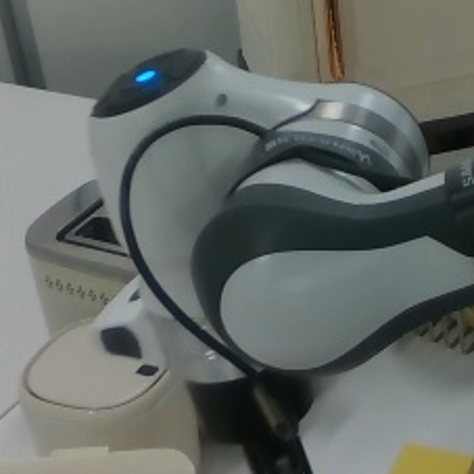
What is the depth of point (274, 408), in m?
0.746
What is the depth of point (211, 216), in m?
0.670
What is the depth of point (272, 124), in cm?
65.5
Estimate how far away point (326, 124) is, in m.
0.637
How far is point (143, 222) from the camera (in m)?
0.669
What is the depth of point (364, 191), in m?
0.594
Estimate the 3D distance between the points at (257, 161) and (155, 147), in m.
0.058
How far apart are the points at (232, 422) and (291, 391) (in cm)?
3.9
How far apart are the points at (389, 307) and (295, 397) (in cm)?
19.4
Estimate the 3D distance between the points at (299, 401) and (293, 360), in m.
0.172
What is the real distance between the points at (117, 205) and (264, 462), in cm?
19.0
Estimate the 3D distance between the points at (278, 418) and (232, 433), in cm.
2.9
